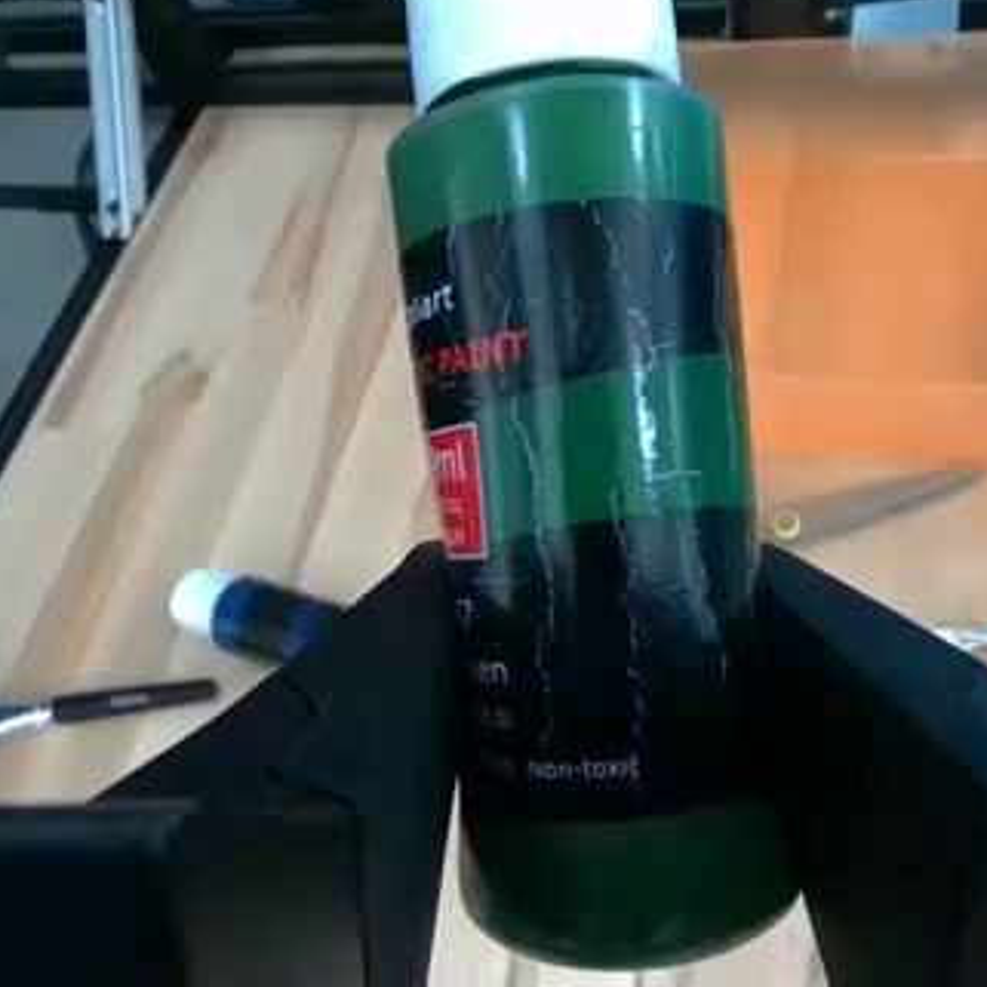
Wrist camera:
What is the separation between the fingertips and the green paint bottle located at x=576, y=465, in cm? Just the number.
2.9
